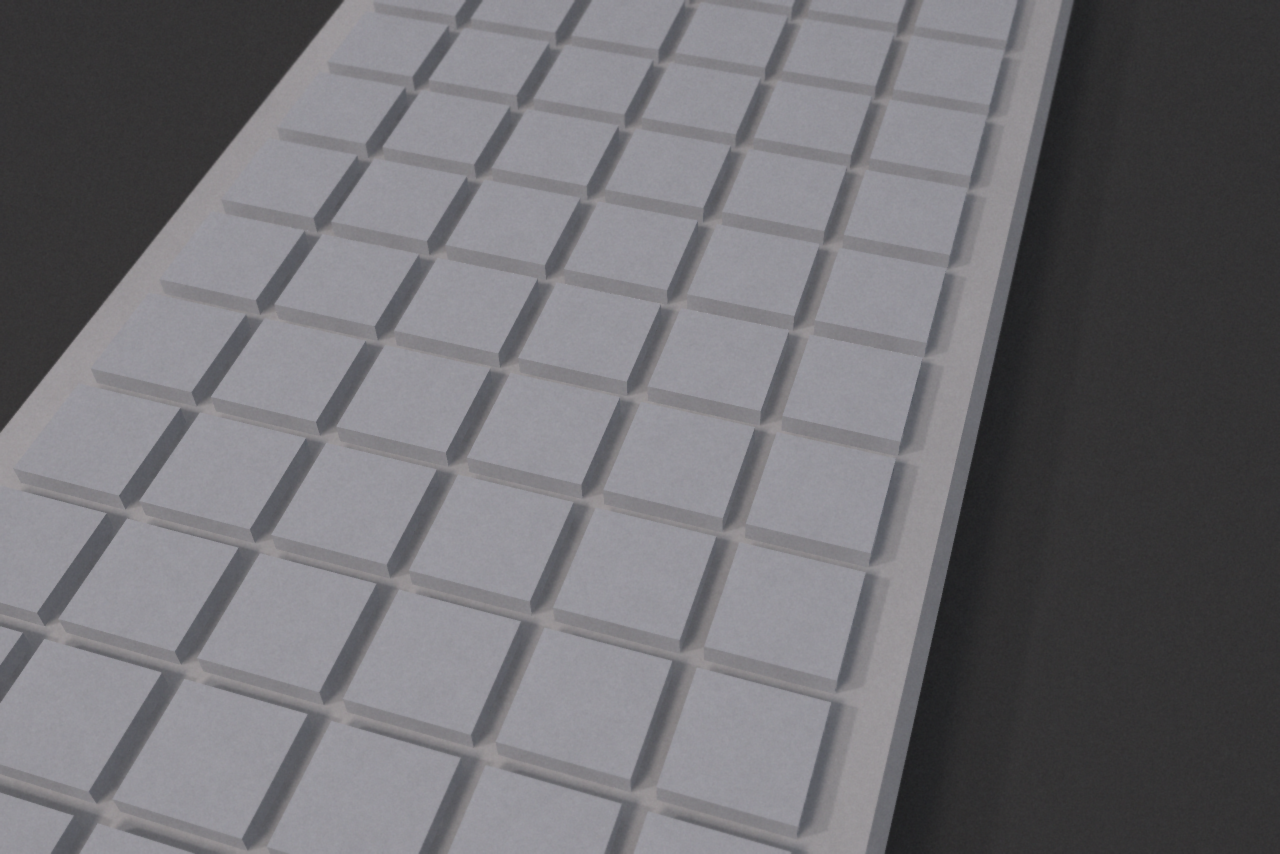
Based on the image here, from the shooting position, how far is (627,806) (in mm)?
163

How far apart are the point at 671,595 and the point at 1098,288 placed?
10.0 centimetres

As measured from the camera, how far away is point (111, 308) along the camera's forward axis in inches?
8.55

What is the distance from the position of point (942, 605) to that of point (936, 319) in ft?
0.140

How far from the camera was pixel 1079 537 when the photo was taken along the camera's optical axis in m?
0.203

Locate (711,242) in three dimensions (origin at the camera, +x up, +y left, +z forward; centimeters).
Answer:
(2.8, -1.1, 21.9)

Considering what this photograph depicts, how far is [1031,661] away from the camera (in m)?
0.190

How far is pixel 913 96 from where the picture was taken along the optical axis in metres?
0.243

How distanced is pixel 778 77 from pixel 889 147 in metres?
0.029

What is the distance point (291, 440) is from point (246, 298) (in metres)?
0.030

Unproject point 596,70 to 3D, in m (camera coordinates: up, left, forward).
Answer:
(0.061, 0.007, 0.249)

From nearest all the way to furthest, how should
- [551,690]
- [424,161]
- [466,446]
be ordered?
[551,690], [466,446], [424,161]

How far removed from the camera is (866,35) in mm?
254

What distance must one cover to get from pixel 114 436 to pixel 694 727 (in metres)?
0.089

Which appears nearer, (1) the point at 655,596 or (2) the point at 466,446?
(1) the point at 655,596

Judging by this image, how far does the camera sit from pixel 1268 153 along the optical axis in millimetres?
257

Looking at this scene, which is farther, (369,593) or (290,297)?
(290,297)

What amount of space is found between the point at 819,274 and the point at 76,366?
10.9 cm

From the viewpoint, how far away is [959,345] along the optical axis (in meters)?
0.208

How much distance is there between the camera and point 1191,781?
0.178m

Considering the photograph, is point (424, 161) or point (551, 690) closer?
point (551, 690)

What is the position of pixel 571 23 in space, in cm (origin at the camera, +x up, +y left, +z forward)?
(7.3, 1.2, 26.3)

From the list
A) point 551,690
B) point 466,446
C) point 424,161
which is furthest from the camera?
point 424,161
